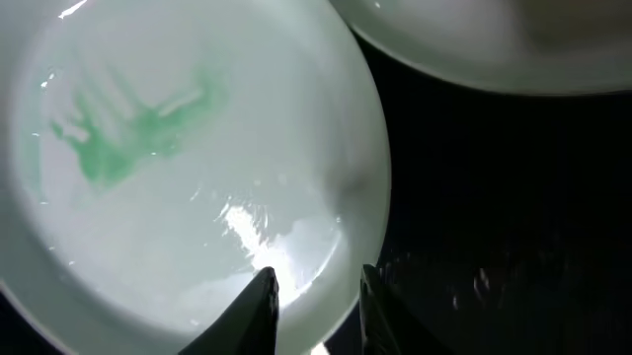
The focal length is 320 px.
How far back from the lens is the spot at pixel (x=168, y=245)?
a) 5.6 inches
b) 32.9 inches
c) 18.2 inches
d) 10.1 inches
a
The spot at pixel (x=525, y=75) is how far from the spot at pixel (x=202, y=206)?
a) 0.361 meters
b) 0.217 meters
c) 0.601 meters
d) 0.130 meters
d
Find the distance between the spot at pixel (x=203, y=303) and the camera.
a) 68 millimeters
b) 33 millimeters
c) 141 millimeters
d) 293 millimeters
c
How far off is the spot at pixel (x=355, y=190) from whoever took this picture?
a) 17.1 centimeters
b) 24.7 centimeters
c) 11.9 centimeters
c
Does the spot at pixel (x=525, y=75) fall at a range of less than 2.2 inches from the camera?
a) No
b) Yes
a
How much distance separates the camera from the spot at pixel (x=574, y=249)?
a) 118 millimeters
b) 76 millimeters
a
